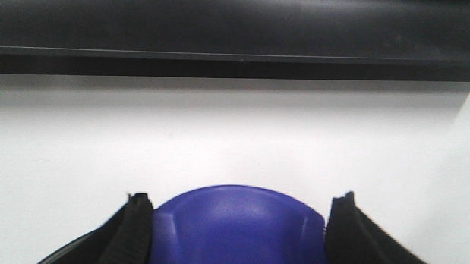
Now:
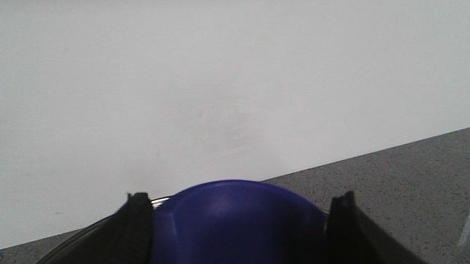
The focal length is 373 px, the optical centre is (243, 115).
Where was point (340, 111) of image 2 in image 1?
[464, 234]
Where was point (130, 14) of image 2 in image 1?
[306, 145]
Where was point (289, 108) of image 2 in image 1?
[417, 225]
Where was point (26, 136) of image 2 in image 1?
hidden
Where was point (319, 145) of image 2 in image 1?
[441, 261]
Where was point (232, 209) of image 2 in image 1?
moved
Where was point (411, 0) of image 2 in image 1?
out of view
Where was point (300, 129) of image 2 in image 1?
[425, 245]
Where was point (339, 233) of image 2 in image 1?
on the gripper
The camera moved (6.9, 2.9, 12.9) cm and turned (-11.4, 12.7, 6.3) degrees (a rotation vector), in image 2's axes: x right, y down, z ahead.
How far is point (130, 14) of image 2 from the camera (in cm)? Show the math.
In image 1: (306, 145)
Lens distortion: small
Without the rotation = (306, 145) rotated by (11.4, -12.7, -6.3) degrees = (221, 68)
Disparity in x = 221 - 130 = 91 px
Pixels from centre = 221 - 243 = -22 px
Depth = (focal length * move right - pixels from centre * move ahead) / disparity = (373 * 6.9 - (-22) * 12.9) / 91 = (2573.7 - (-283.8)) / 91 = 2857.5 / 91 = 31.4 cm
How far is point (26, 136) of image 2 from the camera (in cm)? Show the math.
In image 1: hidden, so can't triangulate
Estimated depth ~ 32.4 cm
